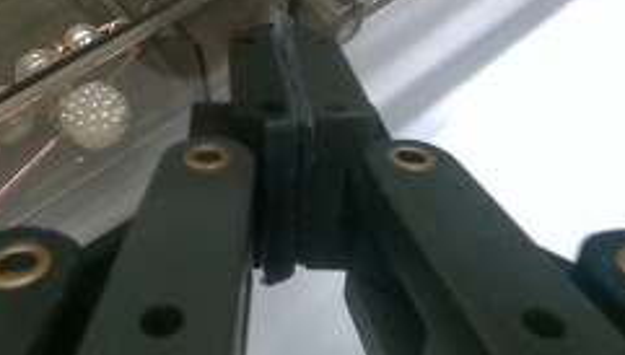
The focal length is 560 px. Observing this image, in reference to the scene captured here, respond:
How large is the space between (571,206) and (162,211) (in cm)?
11.0

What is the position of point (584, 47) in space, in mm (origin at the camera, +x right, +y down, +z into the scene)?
(75, -37, 165)

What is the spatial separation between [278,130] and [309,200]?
1.3 centimetres

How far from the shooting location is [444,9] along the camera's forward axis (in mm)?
168

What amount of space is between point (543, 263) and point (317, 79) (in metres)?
0.044

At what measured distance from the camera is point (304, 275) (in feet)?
0.430

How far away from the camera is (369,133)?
0.280 ft

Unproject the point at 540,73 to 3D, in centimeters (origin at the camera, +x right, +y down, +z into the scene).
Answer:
(6.1, -2.9, 16.0)

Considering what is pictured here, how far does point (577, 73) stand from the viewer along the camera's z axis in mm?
161

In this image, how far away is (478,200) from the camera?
74 millimetres

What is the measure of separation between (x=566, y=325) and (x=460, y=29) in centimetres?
12.3

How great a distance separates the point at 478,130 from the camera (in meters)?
0.151

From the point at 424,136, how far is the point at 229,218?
9.2 cm

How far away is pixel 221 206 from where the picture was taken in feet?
0.228

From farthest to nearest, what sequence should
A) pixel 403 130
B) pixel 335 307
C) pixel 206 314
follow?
pixel 403 130 > pixel 335 307 > pixel 206 314

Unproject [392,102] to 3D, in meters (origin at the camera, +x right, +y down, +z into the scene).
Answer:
(0.021, -0.020, 0.153)

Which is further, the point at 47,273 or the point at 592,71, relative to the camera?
the point at 592,71

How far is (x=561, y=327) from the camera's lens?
0.058m

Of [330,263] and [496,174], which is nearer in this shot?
[330,263]

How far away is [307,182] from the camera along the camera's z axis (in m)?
0.088

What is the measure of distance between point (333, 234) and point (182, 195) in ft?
0.100

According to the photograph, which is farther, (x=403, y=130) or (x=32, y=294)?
(x=403, y=130)

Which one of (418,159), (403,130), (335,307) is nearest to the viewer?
(418,159)
